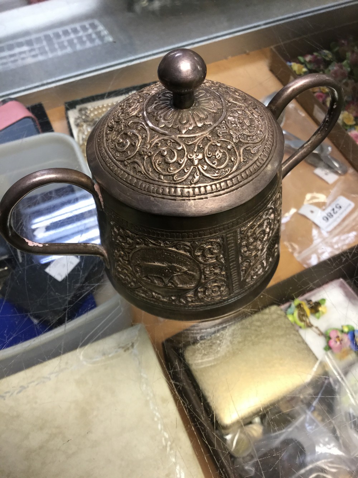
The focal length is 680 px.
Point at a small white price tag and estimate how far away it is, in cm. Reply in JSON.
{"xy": [328, 213], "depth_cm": 45.8}
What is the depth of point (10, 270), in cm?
43.0
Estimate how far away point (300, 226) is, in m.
0.45
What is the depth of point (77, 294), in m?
0.42
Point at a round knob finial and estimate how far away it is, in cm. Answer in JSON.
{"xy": [182, 75], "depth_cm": 28.6}
